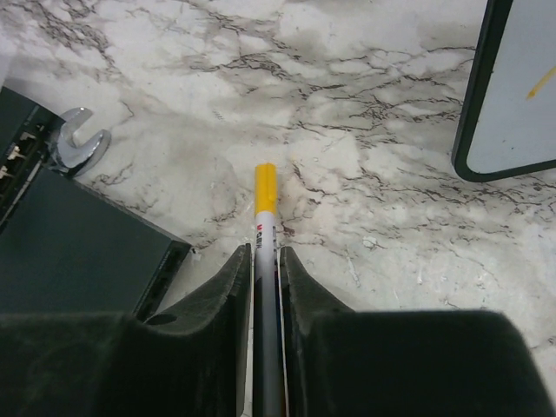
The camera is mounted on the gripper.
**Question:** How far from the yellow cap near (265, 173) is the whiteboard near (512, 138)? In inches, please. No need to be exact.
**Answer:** Around 4in.

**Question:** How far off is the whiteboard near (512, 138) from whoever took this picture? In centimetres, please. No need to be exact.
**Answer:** Around 15cm.

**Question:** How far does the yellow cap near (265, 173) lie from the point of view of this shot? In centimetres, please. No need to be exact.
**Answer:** Around 18cm.

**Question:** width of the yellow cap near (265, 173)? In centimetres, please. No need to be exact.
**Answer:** Around 1cm.

